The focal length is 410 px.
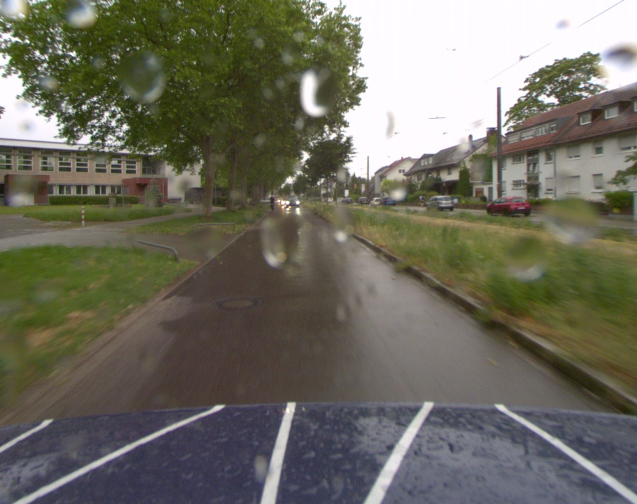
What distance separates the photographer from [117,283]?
7.18 m

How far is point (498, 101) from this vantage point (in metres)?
37.0

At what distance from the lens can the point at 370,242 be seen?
13.0 m

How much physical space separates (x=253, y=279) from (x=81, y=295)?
10.4ft

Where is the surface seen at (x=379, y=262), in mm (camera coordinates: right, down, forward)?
(1408, 206, 9828)

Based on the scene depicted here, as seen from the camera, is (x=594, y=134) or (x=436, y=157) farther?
(x=436, y=157)

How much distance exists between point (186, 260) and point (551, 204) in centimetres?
3055

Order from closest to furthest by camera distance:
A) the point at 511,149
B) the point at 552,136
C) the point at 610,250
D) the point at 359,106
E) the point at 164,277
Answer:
1. the point at 164,277
2. the point at 610,250
3. the point at 359,106
4. the point at 552,136
5. the point at 511,149

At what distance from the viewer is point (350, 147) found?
2687cm

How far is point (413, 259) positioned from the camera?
28.5 ft

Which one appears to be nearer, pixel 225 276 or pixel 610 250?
pixel 225 276

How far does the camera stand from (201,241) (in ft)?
47.4

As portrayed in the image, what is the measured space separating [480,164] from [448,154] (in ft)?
38.7

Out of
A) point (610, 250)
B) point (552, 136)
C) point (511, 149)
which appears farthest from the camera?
point (511, 149)

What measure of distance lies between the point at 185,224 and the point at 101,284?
1366 centimetres

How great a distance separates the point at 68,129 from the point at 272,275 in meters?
17.2

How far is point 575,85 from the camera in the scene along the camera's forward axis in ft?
227

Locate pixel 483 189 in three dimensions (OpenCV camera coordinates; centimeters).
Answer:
(2224, -864, 5615)

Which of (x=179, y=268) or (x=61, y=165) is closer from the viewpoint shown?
(x=179, y=268)

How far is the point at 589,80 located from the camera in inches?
2302

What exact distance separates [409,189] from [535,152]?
31575 mm

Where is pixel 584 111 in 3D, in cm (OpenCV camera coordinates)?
(2484, -1318, 3846)

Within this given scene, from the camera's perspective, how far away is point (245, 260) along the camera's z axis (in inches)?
427
